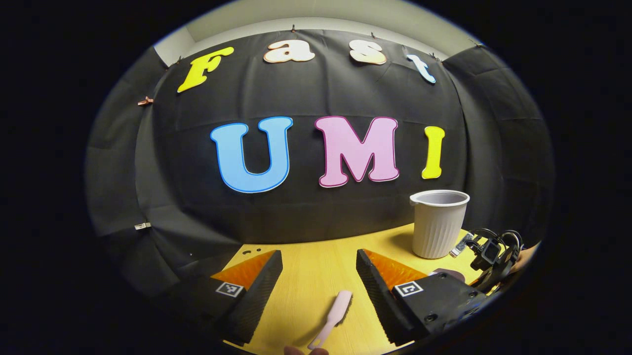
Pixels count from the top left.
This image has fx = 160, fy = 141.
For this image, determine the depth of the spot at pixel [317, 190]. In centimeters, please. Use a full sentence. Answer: In this image, the depth of the spot at pixel [317, 190] is roughly 61.2 cm.
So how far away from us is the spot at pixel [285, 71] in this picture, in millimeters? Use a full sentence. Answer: From the viewpoint of this photo, the spot at pixel [285, 71] is 527 mm away.
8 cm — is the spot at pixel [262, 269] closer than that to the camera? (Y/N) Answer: N
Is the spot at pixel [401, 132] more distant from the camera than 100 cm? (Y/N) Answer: N
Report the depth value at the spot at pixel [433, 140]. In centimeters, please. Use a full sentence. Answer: The spot at pixel [433, 140] lies at roughly 63.6 cm from the camera.
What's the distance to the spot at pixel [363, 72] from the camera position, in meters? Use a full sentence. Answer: The distance from the camera to the spot at pixel [363, 72] is 0.560 m.
